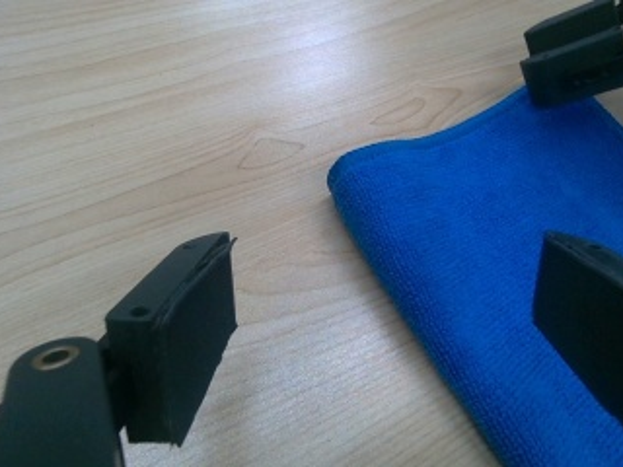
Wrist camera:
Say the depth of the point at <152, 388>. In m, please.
0.067 m
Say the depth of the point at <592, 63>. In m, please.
0.182 m
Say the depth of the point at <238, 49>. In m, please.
0.223 m
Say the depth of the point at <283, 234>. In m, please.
0.166 m
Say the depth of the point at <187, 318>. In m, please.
0.074 m
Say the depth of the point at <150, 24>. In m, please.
0.226 m
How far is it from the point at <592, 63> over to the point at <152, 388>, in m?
0.216 m
